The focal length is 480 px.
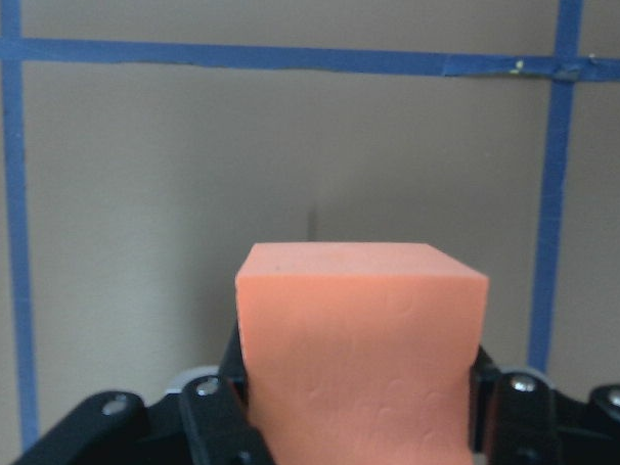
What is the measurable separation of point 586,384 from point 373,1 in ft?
0.64

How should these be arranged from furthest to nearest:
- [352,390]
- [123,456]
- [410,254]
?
1. [410,254]
2. [352,390]
3. [123,456]

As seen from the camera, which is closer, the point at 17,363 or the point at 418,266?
the point at 418,266

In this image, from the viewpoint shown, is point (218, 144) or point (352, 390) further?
point (218, 144)

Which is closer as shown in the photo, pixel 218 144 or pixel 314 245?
pixel 314 245

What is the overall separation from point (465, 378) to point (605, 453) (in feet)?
0.11

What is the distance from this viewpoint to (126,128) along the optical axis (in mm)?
217

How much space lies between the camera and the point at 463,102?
204mm

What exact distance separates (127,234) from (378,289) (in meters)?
0.15

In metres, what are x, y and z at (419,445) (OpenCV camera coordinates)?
(0.028, 0.055, 0.124)

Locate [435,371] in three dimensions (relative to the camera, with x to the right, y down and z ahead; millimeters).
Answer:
(32, 35, 121)

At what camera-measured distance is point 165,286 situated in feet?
0.74

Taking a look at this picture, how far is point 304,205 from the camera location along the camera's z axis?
215 mm

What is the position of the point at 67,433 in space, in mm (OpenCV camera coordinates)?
(-48, 40, 96)

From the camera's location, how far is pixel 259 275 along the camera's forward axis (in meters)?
0.12

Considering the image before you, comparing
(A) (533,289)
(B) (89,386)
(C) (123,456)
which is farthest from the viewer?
(B) (89,386)

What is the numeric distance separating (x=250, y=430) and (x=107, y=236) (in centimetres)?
16.3

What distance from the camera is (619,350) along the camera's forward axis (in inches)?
8.35

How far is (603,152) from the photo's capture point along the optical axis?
0.20 metres

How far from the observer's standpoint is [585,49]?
0.20 m

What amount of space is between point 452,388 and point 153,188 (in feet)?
0.52

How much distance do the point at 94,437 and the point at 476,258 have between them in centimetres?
16.8

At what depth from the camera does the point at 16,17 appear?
0.21 metres
